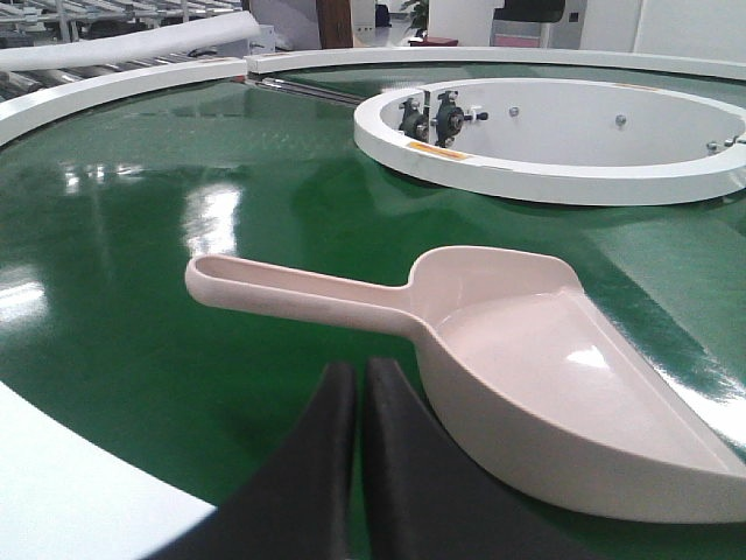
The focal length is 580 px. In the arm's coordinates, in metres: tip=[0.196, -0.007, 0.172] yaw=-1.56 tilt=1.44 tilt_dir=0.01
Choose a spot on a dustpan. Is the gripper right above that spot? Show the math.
Dustpan: pixel (525, 363)
Spot straight below the gripper: (356, 402)
Gap right in the image ≈ 0.110 m
Gap up in the image ≈ 0.201 m
Image right, in the arm's axes = (cos(yaw), sin(yaw)) = (cos(-1.56), sin(-1.56)) = (0.011, -1.000)
Image up, in the arm's axes = (-sin(yaw), cos(yaw)) = (1.000, 0.011)
Move = gap right · image right + gap up · image up = 0.110 · (0.011, -1.000) + 0.201 · (1.000, 0.011) = (0.202, -0.108) m
Goal = tip + move = (0.196, -0.007) + (0.202, -0.108) = (0.398, -0.115) m
Length of the move = √(0.202² + (-0.108)²) = 0.229 m
Lined up (within 0.02 m)? 0.229 ≥ 0.02, so no
